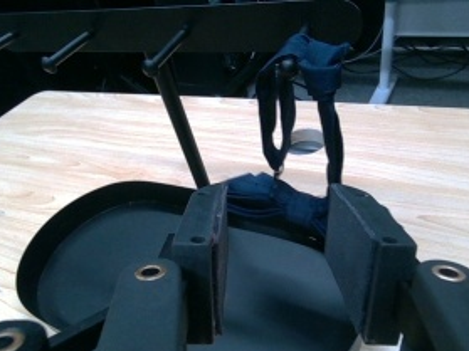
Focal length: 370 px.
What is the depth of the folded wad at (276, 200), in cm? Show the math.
Physical size ≈ 2.3 cm
Opposite edges: (272, 218), (282, 181)
Size in the image = √((282 - 272)² + (218 - 181)²) = 38 px
Distance from the camera = focal length × physical size / size in the image = 370 × 2.3 / 38 = 22.4 cm
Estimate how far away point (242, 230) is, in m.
0.325
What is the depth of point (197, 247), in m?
0.073
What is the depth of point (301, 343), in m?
0.245
